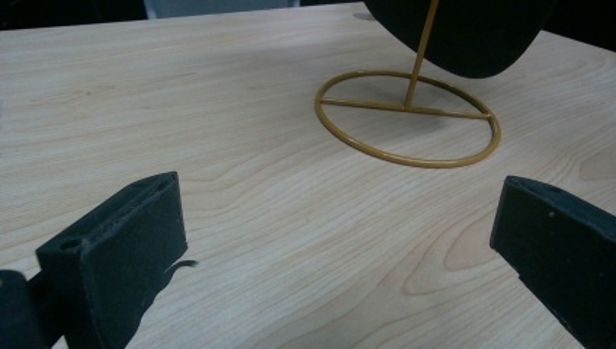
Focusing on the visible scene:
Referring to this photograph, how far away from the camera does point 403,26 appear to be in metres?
0.245

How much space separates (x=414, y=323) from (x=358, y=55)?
31.9 cm

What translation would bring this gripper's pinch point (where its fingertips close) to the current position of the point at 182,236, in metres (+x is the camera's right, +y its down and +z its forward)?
(-0.042, 0.008, -0.032)

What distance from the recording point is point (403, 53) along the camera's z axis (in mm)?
398

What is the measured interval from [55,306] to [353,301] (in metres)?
0.117

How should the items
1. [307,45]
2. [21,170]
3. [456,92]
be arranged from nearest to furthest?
[21,170], [456,92], [307,45]

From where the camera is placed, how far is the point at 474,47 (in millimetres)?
223

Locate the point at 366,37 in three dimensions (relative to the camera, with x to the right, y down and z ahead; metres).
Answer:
(0.082, -0.193, 0.440)

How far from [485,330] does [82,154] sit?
0.255 m

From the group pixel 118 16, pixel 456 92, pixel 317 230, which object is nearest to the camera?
pixel 317 230

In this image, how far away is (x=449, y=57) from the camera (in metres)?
0.240

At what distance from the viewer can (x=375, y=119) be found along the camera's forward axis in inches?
10.49

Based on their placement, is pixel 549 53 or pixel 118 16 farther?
pixel 118 16

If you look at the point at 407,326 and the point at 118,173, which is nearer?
the point at 407,326

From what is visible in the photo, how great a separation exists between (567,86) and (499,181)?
23.4 centimetres

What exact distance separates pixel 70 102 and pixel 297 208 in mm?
220

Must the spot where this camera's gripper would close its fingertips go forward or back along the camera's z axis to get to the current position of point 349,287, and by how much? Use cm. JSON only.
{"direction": "forward", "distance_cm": 3.6}

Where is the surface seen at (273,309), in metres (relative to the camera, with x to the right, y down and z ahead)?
(-0.015, 0.060, 0.140)

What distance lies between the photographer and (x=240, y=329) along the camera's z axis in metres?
0.132

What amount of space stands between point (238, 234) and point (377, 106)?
0.572 feet

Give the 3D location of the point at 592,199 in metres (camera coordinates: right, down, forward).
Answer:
(0.189, 0.017, 0.208)

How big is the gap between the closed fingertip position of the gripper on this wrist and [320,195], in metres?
0.082

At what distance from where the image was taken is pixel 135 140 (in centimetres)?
22.6

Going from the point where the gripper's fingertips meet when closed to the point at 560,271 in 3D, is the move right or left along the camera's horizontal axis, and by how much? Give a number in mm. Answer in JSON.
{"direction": "right", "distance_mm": 46}

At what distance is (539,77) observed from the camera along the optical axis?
36.7 cm

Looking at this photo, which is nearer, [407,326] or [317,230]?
[407,326]

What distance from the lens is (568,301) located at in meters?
0.067
